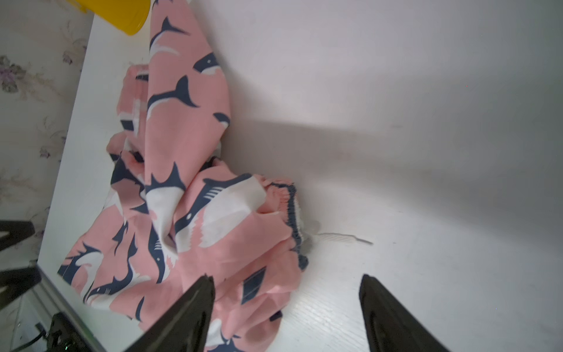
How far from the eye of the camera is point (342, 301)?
18.7 cm

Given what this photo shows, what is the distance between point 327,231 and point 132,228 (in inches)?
10.94

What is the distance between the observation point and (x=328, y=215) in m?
0.198

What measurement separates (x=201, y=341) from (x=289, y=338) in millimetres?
155

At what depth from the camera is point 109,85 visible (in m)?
0.399

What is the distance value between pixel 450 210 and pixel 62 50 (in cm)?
83.9

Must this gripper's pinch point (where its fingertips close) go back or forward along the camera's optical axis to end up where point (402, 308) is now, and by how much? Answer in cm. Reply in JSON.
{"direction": "back", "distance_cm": 2.2}

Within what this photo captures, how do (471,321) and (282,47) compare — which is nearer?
(471,321)

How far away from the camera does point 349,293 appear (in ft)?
0.605

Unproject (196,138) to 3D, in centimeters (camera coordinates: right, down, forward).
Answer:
(-8.0, -3.2, 18.6)

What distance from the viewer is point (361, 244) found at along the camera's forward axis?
0.184 metres

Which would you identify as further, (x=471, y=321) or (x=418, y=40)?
(x=418, y=40)

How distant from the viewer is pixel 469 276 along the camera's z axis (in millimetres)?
152

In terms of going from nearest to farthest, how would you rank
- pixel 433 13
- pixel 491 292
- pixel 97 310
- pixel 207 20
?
pixel 491 292, pixel 433 13, pixel 207 20, pixel 97 310

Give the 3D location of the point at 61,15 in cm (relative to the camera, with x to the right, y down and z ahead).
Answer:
(-54.9, -37.2, 49.1)

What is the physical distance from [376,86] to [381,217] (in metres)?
0.116

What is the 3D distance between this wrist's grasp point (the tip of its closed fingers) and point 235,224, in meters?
0.057

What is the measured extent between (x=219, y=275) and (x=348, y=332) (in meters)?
0.137

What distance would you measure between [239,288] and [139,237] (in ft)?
0.679

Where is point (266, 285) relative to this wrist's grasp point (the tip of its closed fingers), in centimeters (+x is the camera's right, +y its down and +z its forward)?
(-1.1, 2.2, 4.3)

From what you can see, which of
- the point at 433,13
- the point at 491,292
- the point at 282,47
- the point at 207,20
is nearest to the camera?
the point at 491,292

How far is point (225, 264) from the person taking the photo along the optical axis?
13.1 cm

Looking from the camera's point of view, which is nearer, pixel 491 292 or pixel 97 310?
pixel 491 292

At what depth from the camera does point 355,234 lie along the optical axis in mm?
186

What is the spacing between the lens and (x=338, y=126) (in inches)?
7.91

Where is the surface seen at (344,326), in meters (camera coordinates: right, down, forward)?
(0.059, 0.132, 0.184)

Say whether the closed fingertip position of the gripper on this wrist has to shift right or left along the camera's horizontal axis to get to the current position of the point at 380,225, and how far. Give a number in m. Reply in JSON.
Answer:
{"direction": "right", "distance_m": 0.090}
